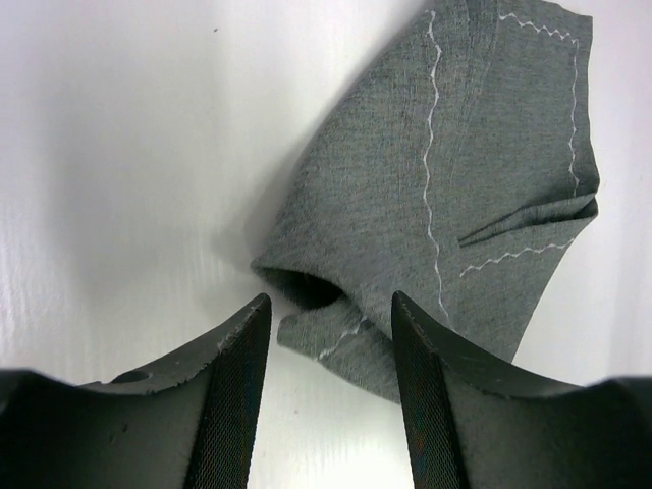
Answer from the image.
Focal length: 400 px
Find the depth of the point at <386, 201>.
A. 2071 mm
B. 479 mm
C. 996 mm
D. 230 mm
D. 230 mm
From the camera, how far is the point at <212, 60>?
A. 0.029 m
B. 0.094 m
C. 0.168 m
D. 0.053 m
C. 0.168 m
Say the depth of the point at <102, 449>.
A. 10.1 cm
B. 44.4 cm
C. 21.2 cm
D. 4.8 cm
D. 4.8 cm
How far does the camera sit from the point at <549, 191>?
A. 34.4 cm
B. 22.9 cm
A. 34.4 cm
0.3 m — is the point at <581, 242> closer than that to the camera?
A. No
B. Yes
A. No
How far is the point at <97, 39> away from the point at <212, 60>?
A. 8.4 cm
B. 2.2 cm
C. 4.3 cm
C. 4.3 cm
